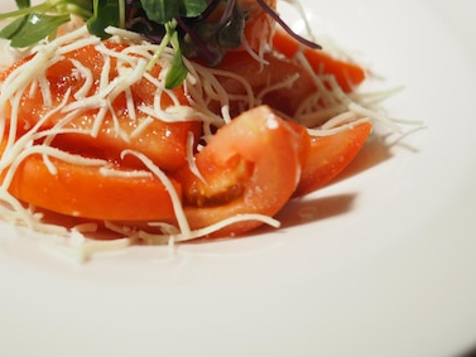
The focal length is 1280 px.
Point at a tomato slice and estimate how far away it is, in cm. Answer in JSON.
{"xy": [111, 124], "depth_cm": 33.5}
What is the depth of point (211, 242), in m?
0.328
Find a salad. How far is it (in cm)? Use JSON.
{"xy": [147, 78], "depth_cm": 33.8}
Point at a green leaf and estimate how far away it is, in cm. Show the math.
Pixel: (33, 29)
Endpoints: (1, 37), (70, 17)
Span in the image = √((70 - 1)² + (37 - 17)²) = 72 px
Physical span ≈ 2.0 cm
Distance from the camera = focal length · physical span / span in the image = 1280 · 2.0 / 72 = 35.6 cm
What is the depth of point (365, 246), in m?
0.306
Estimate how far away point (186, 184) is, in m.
0.337
